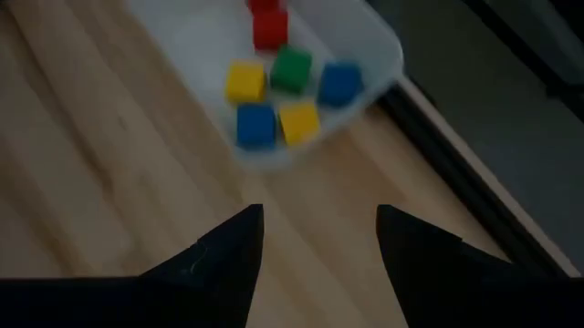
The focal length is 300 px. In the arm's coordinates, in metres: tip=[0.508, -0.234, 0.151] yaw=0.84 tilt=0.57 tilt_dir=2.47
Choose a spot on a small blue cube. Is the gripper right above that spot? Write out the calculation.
Small blue cube: pixel (256, 117)
Where the gripper would land: (314, 223)
Gap right in the picture ≈ -0.045 m
Gap up in the picture ≈ 0.082 m
Picture right, in the arm's axes = (cos(yaw), sin(yaw)) = (cos(0.84), sin(0.84)) = (0.667, 0.745)
Picture up, in the arm's axes = (-sin(yaw), cos(yaw)) = (-0.745, 0.667)
Move = gap right · picture right + gap up · picture up = -0.045 · (0.667, 0.745) + 0.082 · (-0.745, 0.667) = (-0.091, 0.021) m
Target = tip + move = (0.508, -0.234) + (-0.091, 0.021) = (0.417, -0.213) m
Length of the move = √((-0.091)² + 0.021²) = 0.093 m
Lined up (within 0.02 m)? 0.093 ≥ 0.02, so no
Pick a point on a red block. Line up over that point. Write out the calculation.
Red block: pixel (270, 21)
Where the gripper would land: (314, 223)
Gap right in the picture ≈ -0.035 m
Gap up in the picture ≈ 0.170 m
Picture right, in the arm's axes = (cos(yaw), sin(yaw)) = (cos(0.84), sin(0.84)) = (0.667, 0.745)
Picture up, in the arm's axes = (-sin(yaw), cos(yaw)) = (-0.745, 0.667)
Move = gap right · picture right + gap up · picture up = -0.035 · (0.667, 0.745) + 0.170 · (-0.745, 0.667) = (-0.150, 0.087) m
Target = tip + move = (0.508, -0.234) + (-0.150, 0.087) = (0.358, -0.147) m
Length of the move = √((-0.150)² + 0.087²) = 0.173 m
Lined up to begin with (within 0.02 m)? 0.173 ≥ 0.02, so no
